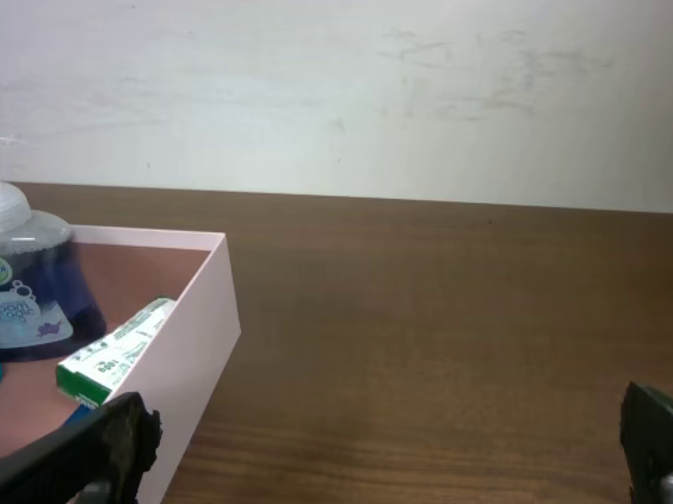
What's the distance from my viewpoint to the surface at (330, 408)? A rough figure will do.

about 31 centimetres

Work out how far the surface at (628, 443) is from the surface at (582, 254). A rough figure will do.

about 46 centimetres

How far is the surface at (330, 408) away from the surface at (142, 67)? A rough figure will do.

about 49 centimetres

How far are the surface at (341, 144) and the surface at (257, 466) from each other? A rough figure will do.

about 42 centimetres

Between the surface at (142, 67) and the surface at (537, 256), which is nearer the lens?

the surface at (537, 256)

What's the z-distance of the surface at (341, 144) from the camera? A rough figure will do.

about 60 centimetres

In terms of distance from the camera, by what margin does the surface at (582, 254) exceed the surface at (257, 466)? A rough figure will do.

about 21 centimetres

